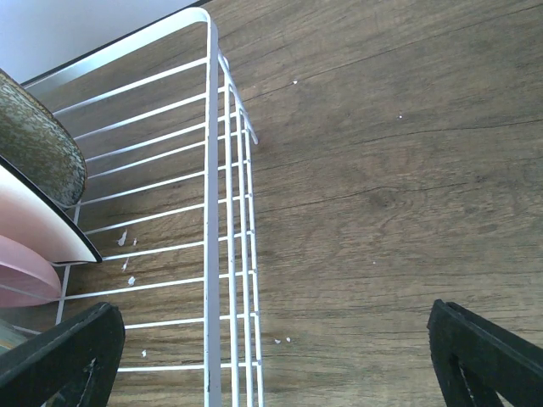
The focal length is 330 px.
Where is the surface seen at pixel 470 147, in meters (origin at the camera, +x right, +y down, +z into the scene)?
(0.142, -0.039, 0.233)

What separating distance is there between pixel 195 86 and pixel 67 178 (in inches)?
6.39

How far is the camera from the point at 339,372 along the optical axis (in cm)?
21.6

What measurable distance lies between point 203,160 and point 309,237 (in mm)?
134

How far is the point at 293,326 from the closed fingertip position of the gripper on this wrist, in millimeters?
153

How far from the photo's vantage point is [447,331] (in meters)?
0.084

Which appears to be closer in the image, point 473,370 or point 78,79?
point 473,370

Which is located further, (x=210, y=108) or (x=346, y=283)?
(x=346, y=283)

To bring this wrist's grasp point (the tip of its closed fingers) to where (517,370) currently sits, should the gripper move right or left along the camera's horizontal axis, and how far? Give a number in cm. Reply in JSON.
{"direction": "right", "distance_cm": 4.5}

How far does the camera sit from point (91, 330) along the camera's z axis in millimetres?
79

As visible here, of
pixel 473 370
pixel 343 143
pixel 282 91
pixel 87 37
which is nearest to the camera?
pixel 473 370

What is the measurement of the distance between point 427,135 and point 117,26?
0.454 m

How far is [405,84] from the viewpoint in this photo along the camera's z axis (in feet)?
0.880

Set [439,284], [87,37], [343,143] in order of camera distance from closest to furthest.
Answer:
1. [439,284]
2. [343,143]
3. [87,37]

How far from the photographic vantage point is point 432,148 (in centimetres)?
24.3

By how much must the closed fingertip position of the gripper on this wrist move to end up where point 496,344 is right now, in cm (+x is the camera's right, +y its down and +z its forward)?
(4.5, -0.6, -2.9)

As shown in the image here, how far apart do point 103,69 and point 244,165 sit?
0.291 metres

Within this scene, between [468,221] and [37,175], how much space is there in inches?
12.91

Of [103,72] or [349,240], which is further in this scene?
[103,72]

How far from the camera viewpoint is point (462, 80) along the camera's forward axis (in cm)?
25.1

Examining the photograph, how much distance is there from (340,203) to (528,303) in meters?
0.130

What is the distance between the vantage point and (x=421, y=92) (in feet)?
0.856

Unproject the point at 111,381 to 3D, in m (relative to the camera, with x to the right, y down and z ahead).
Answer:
(-0.043, 0.048, 0.089)

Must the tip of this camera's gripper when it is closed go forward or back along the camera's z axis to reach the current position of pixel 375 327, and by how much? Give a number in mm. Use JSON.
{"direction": "forward", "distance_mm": 123}

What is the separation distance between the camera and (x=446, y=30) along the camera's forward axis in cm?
27.1

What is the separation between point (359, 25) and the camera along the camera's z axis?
306 millimetres

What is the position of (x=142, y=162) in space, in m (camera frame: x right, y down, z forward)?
(-0.135, -0.044, 0.352)
